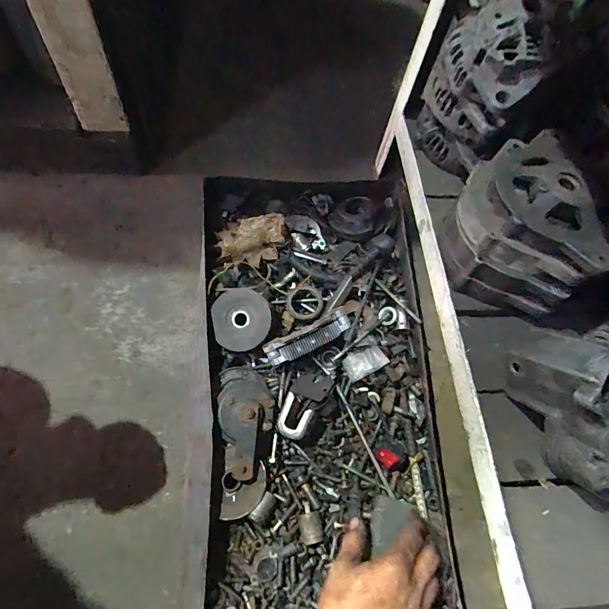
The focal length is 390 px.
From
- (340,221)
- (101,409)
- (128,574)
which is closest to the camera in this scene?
(128,574)

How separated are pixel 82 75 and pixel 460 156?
52.2 centimetres

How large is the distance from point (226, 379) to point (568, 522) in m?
0.38

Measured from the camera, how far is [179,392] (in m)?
0.51

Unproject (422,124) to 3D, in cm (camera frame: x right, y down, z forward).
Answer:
(17.5, -26.7, 58.0)

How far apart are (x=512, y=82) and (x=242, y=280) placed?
402 millimetres

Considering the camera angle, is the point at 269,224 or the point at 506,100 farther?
the point at 269,224

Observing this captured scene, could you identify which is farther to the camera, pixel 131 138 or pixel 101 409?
pixel 131 138

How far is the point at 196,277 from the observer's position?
0.59 metres

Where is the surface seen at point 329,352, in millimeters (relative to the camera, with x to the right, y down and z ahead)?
(33, 63, 519)

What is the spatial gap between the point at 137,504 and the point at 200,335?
0.21 m

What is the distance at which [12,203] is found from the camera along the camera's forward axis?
62.7 centimetres

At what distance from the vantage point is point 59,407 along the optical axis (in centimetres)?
49.1

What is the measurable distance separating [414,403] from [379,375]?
64 millimetres

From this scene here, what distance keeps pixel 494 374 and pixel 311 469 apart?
0.767ft

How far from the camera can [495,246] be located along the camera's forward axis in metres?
0.41

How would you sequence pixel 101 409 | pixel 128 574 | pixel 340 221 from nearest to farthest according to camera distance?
pixel 128 574 → pixel 101 409 → pixel 340 221

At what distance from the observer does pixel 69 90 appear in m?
0.55

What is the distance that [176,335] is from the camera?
0.55m

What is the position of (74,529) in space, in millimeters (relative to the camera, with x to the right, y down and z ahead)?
(-254, 248, 434)

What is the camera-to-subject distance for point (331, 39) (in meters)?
1.20

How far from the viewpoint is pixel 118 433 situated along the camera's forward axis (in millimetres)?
485

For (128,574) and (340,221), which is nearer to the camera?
(128,574)
